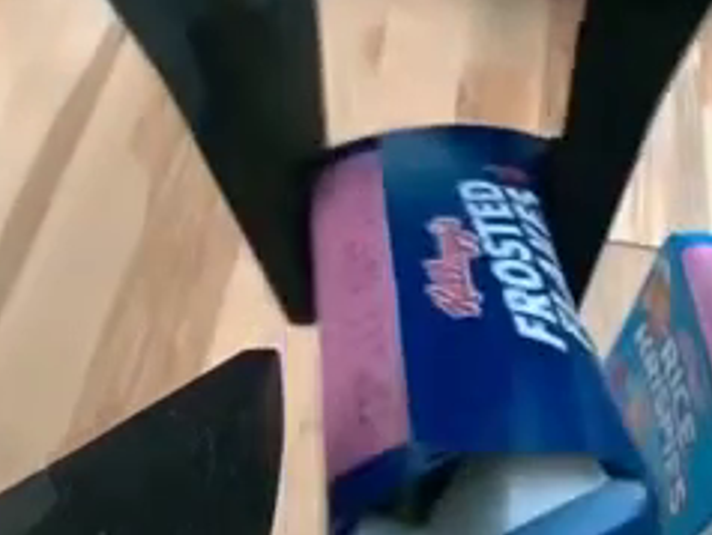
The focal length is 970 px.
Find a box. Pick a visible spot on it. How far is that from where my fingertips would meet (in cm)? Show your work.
Where the fingertips would meet: pixel (532, 394), depth: about 10.9 cm
Box: pixel (462, 360), depth: about 11.1 cm
Forward = object depth - fingertip depth = 11.1 - 10.9 = 0.2 cm
Right of the fingertips: about -0.8 cm
Down from the fingertips: about -0.4 cm
Total distance = sqrt(forward^2 + right^2 + down^2) = sqrt(0.2^2 + (-0.8)^2 + (-0.4)^2) = 0.9 cm
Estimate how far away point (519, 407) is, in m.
0.105
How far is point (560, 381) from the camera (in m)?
0.109
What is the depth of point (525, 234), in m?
0.129
